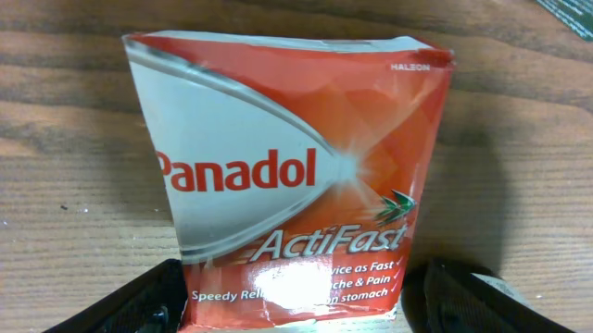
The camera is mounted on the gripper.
Q1. The surface at <386, 265> — depth?
A1. 75 mm

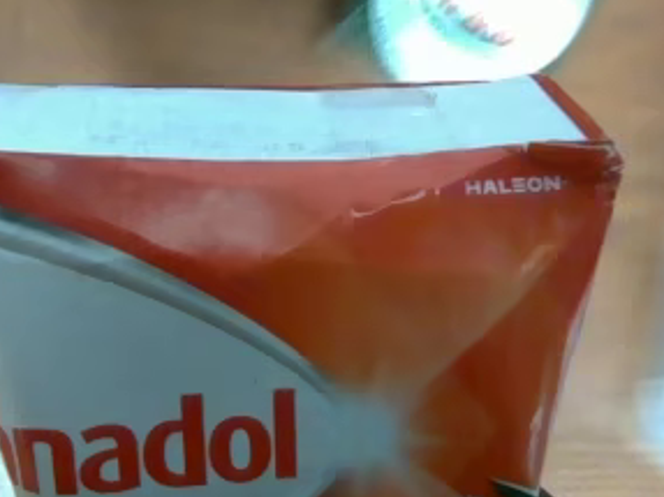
Q2. The surface at <112, 350> — depth?
A2. 62 mm

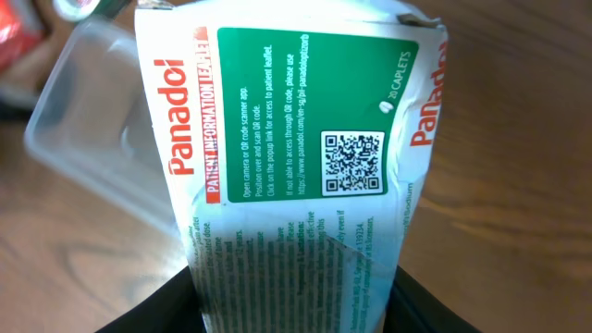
Q3. The surface at <349, 263> — depth?
A3. 66 mm

